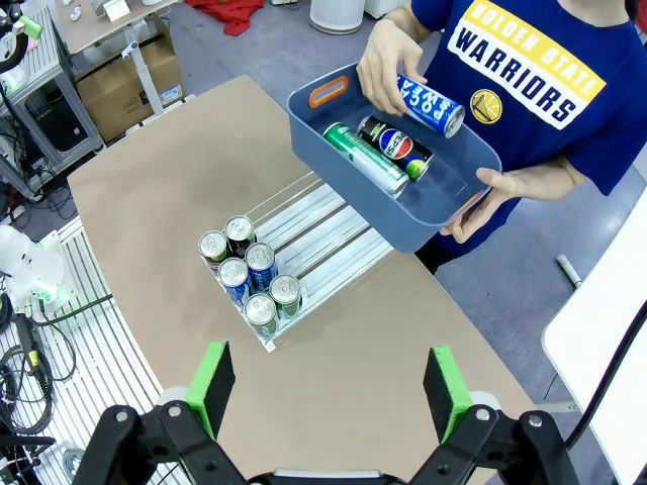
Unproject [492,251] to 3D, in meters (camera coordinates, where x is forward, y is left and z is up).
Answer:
(1.829, -0.923, 0.006)

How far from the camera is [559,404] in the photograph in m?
0.880

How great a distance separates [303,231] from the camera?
78.4 cm

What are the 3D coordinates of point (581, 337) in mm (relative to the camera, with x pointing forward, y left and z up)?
(739, -656, -217)

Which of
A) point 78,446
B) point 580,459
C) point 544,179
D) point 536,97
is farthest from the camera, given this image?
point 580,459

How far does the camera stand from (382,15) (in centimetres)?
234.4

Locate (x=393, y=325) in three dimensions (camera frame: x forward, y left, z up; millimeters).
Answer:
(721, -144, -150)

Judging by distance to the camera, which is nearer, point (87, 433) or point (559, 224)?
point (87, 433)

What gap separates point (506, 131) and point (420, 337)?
43.3 centimetres

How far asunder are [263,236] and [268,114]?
0.359m

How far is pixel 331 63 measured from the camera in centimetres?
220.7

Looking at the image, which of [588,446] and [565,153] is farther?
[588,446]

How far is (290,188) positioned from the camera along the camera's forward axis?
82.5cm

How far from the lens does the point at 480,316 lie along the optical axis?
1.696m

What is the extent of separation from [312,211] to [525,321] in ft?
4.864

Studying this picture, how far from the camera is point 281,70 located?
214.8 cm

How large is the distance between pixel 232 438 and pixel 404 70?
2.324 feet

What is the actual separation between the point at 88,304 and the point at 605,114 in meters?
1.124

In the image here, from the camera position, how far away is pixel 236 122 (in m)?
0.894

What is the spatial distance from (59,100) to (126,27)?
2.838 feet

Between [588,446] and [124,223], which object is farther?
[588,446]

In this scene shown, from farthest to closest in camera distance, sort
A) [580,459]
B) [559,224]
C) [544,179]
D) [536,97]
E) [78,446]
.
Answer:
[559,224] → [580,459] → [78,446] → [544,179] → [536,97]

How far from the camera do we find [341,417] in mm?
647
